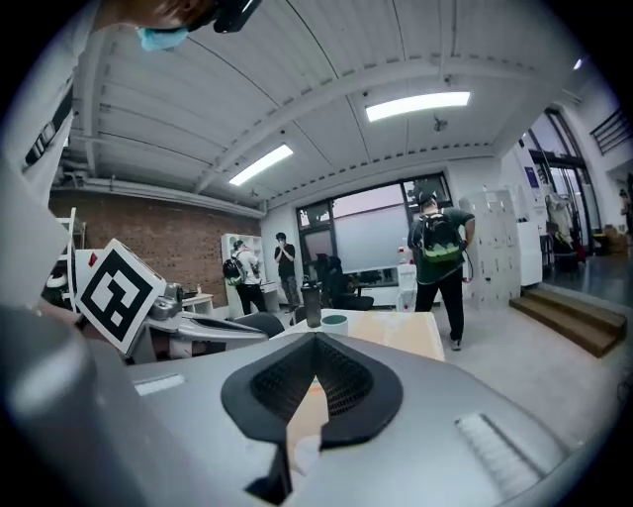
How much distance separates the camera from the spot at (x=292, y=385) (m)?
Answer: ~0.08m
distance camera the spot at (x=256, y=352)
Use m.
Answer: ~0.08m
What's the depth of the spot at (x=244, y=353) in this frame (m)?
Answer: ~0.08m
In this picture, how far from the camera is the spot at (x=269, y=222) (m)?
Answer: ~3.81m
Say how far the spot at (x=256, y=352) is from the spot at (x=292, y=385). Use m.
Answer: ~0.03m
